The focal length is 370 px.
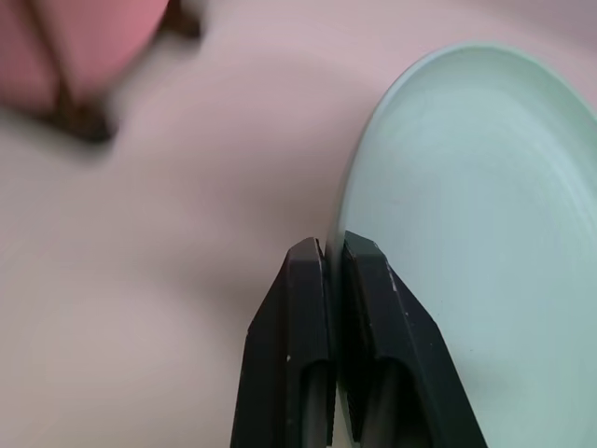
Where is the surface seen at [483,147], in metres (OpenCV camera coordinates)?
(0.077, -0.031, 0.148)

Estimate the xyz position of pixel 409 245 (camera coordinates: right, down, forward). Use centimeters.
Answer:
(3.8, 0.7, 11.9)

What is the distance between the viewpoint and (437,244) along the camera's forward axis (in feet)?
0.412

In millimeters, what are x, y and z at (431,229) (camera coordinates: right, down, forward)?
(47, 2, 126)

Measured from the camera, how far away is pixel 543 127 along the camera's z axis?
0.165 m

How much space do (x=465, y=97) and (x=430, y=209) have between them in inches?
2.00

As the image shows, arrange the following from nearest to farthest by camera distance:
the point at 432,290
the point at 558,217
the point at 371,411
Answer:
the point at 371,411 → the point at 432,290 → the point at 558,217

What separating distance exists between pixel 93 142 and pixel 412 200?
155 millimetres

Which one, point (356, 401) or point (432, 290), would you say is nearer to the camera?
point (356, 401)

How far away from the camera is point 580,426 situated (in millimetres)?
140

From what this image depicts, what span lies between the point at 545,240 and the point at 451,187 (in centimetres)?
6.1

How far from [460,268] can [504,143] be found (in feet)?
0.212

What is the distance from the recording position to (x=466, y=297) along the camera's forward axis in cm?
12.6

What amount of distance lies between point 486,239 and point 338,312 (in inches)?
3.60

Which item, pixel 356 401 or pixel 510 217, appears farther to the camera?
pixel 510 217

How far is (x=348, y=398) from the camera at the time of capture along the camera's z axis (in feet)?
0.231

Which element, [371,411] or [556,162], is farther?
[556,162]

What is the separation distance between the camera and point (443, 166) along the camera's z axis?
0.443 ft

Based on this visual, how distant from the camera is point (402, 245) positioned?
118mm

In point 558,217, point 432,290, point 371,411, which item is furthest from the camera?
point 558,217

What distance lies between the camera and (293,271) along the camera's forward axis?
7.3cm

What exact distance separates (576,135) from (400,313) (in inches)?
6.50

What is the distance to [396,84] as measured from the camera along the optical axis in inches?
4.45
